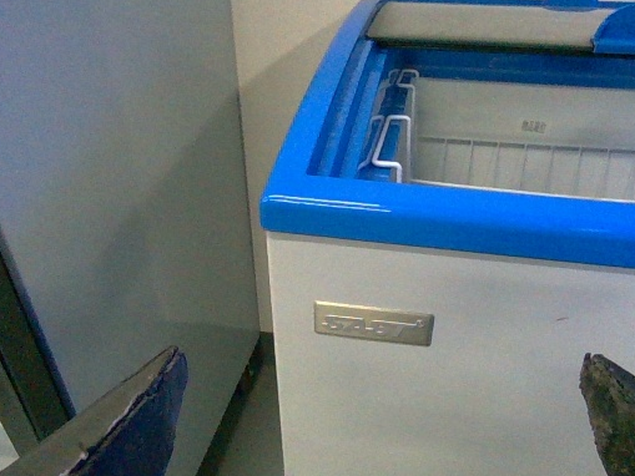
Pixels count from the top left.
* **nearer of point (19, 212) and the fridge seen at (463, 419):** The fridge seen at (463, 419)
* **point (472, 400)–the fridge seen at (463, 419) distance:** 1.9 cm
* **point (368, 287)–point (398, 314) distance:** 2.6 cm
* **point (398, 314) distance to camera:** 29.5 cm
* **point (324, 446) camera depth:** 36.6 cm
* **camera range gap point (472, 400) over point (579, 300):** 5.0 cm
